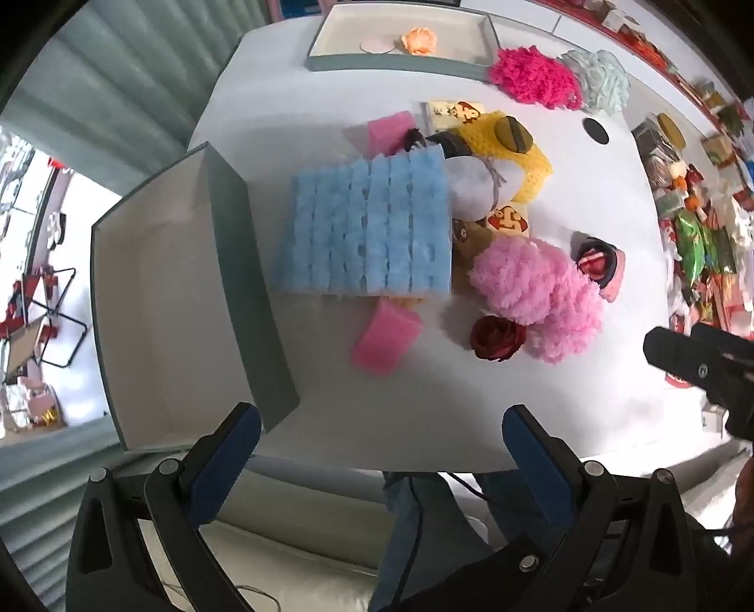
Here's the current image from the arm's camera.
Is the pink sponge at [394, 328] narrow enough to fit between gripper fingers opened all the way to 30 mm?
A: Yes
B: No
Answer:
B: No
Starting from the yellow knit, which way in the image do you go to reach the pink sponge: up or down?
A: up
B: down
Answer:
B: down
